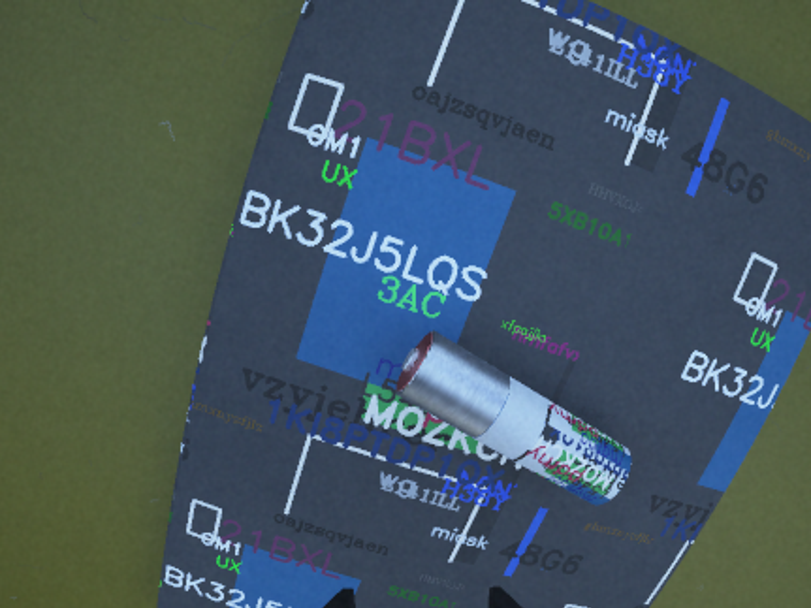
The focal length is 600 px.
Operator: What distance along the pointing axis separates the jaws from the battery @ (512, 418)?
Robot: 7 millimeters
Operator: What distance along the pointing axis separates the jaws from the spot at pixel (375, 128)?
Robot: 24 millimeters
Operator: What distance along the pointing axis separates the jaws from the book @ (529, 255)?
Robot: 22 millimeters
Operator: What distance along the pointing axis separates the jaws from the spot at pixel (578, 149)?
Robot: 23 millimeters
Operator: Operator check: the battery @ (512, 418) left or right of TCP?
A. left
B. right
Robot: B
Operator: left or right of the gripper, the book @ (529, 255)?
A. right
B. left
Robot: A
